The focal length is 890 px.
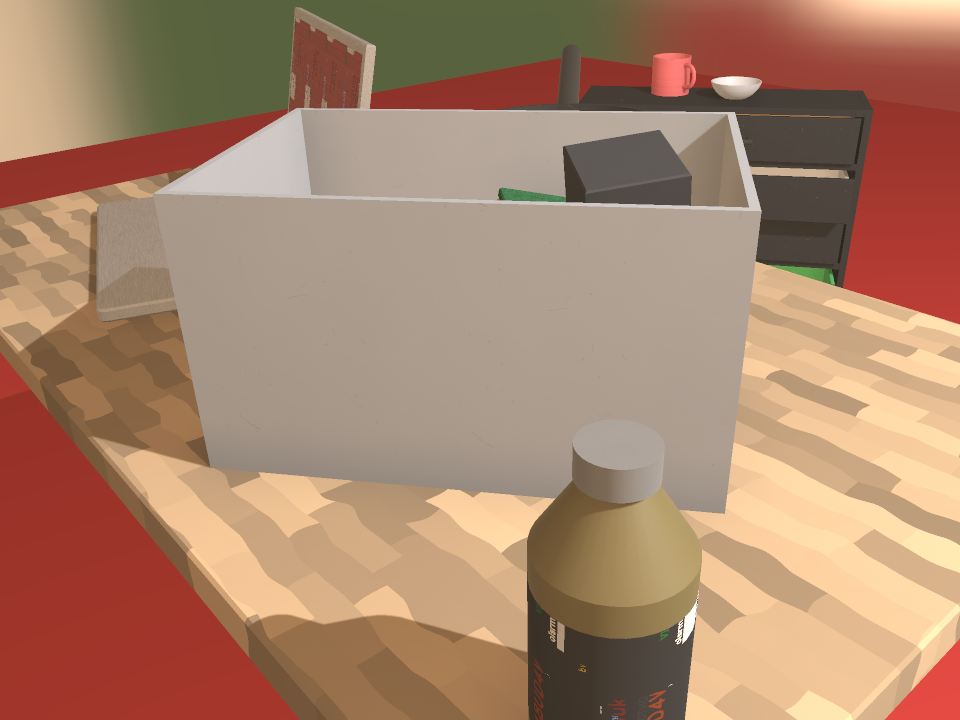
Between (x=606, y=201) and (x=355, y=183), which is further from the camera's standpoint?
(x=355, y=183)

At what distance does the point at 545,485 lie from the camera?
1.615 ft

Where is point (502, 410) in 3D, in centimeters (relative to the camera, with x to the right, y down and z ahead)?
(1.2, 2.7, 47.5)

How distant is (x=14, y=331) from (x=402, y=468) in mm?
400

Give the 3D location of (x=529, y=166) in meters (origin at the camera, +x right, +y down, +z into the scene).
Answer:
(0.034, -0.133, 0.609)

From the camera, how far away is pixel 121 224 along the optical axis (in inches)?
35.65

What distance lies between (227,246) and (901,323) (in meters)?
0.502

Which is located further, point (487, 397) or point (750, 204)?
point (487, 397)

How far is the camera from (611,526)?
287 millimetres

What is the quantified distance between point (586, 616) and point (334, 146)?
0.436 meters

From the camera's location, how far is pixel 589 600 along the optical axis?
11.28 inches

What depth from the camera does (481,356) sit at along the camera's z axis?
46.1 centimetres

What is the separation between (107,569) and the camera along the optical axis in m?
1.638

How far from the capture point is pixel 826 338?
657 mm

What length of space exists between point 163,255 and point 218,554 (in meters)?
0.440

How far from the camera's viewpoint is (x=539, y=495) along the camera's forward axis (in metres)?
0.496

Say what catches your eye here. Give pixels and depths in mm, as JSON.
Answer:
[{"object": "bottle", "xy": [612, 586], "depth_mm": 285}]
